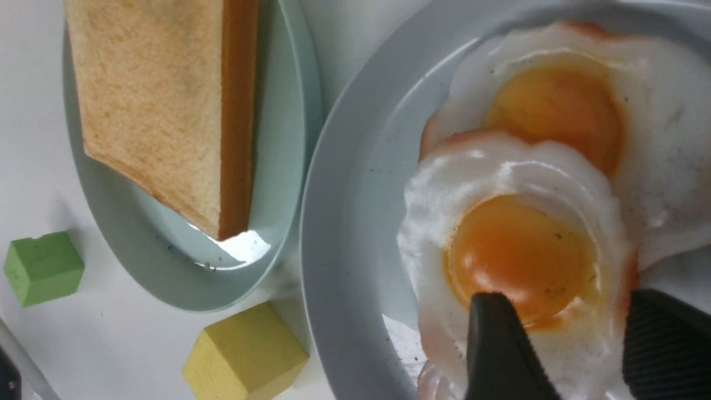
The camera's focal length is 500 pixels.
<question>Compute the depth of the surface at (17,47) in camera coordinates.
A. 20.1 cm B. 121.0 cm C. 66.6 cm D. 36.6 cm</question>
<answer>D. 36.6 cm</answer>
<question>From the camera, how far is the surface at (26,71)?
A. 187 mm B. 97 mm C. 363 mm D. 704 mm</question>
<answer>C. 363 mm</answer>
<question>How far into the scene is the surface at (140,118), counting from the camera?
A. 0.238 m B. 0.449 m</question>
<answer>A. 0.238 m</answer>
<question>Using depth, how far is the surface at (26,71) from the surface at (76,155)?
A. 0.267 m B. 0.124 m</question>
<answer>B. 0.124 m</answer>
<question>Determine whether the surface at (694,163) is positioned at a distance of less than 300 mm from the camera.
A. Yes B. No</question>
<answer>A. Yes</answer>
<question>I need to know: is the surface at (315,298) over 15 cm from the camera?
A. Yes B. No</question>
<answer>A. Yes</answer>
